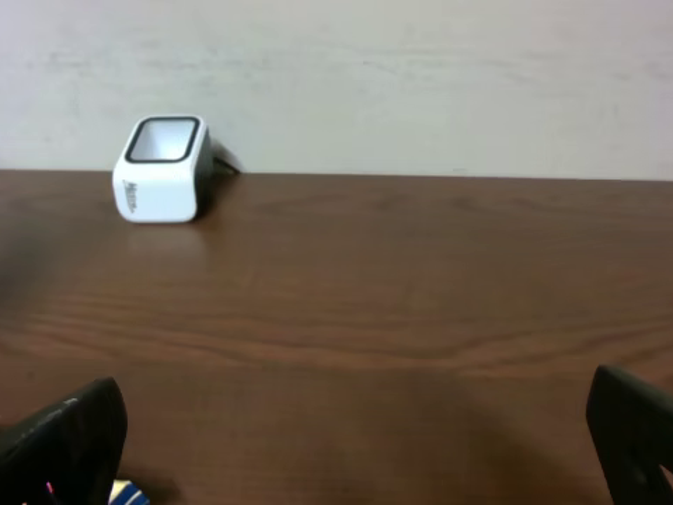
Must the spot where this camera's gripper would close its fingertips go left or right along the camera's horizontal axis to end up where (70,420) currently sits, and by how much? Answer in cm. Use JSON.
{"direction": "left", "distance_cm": 4.6}

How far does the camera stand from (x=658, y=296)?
37.5cm

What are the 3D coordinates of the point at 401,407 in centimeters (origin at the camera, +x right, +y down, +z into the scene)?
(4.2, 9.9, 28.9)

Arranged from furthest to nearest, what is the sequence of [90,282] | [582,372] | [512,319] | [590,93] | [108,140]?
[108,140] → [590,93] → [90,282] → [512,319] → [582,372]

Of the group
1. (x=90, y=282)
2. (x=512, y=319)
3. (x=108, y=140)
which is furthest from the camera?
(x=108, y=140)

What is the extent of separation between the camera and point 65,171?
63.7 cm

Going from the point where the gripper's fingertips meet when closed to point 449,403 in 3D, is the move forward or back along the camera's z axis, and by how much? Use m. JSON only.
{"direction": "forward", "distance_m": 0.196}

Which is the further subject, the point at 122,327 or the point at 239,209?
the point at 239,209

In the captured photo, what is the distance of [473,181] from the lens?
1.896ft

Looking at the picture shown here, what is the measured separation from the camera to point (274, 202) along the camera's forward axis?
54.2cm

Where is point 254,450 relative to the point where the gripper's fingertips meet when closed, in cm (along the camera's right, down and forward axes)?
(-5.0, 8.1, 17.1)

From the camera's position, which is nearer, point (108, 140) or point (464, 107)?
point (464, 107)

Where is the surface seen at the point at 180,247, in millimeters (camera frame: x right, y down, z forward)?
(-156, -5, 460)

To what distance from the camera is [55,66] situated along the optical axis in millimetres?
570

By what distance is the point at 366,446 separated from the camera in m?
0.267

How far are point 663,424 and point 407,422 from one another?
22.4cm

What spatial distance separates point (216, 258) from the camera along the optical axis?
441 millimetres

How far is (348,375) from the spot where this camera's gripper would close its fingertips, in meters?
0.224

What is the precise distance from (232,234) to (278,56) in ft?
0.735

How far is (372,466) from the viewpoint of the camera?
255 millimetres

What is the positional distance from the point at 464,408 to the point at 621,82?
1.465ft

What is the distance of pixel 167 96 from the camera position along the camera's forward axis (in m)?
0.575

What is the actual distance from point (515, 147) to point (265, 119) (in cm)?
31.7

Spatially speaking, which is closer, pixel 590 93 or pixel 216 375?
pixel 216 375

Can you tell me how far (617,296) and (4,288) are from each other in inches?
21.01

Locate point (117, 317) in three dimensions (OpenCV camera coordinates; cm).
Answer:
(-17.7, 5.3, 37.1)

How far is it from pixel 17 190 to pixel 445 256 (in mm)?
543
